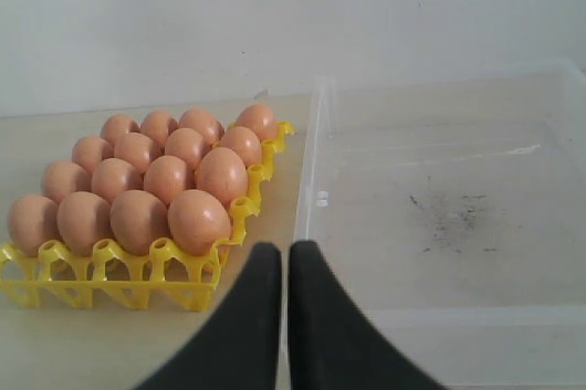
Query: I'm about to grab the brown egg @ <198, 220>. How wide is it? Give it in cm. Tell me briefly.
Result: Around 4.2 centimetres, I'd say.
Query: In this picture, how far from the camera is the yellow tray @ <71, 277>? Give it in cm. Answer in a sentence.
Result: It's about 43.1 centimetres away.
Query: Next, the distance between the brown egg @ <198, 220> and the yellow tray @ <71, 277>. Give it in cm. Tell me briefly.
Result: Straight line: 12.0 centimetres.
